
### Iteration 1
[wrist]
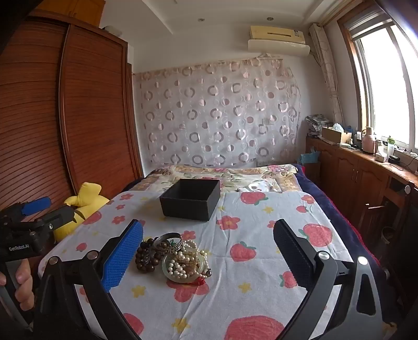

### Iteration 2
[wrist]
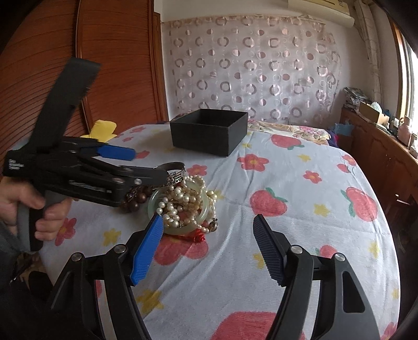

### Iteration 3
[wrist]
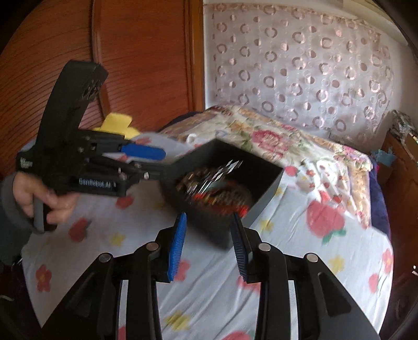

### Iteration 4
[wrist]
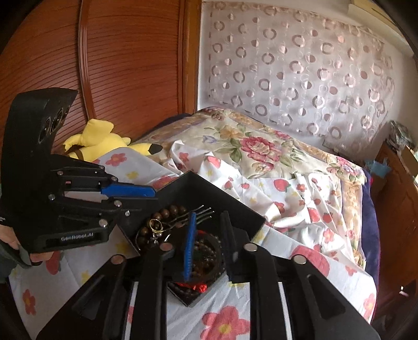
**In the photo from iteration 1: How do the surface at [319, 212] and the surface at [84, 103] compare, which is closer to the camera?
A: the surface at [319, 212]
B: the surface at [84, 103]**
A

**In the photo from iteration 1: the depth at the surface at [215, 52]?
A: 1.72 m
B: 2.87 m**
A

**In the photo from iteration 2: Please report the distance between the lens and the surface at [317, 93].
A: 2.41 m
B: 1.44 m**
B

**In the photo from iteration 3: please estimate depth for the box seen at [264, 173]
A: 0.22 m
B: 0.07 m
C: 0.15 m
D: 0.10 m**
A

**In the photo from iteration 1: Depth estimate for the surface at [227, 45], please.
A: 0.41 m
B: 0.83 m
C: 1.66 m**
C

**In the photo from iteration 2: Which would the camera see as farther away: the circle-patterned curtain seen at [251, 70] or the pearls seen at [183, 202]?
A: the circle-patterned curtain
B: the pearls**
A

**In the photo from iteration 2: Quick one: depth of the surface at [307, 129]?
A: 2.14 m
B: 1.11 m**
B

